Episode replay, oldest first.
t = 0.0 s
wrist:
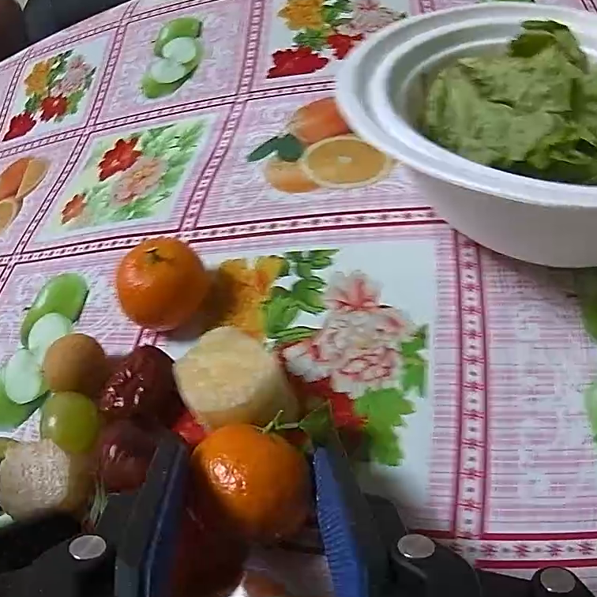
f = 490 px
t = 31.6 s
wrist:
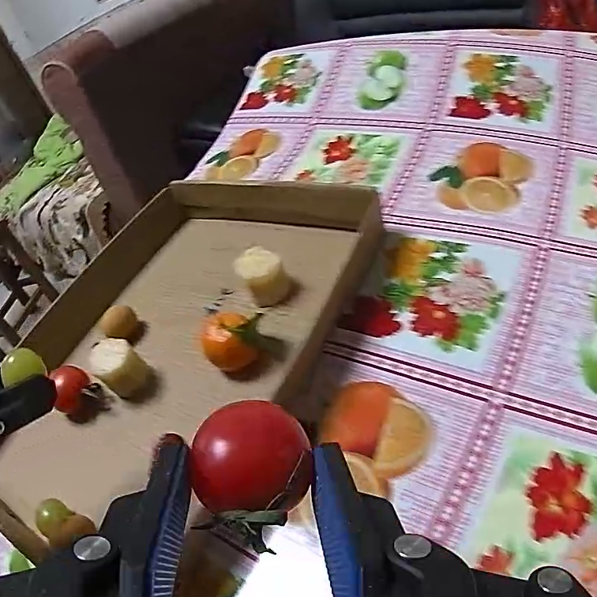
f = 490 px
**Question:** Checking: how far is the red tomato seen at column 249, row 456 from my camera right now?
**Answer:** Roughly 0.112m from the viewpoint.

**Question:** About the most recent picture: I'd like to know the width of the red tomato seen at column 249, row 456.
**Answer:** Probably around 0.029m.

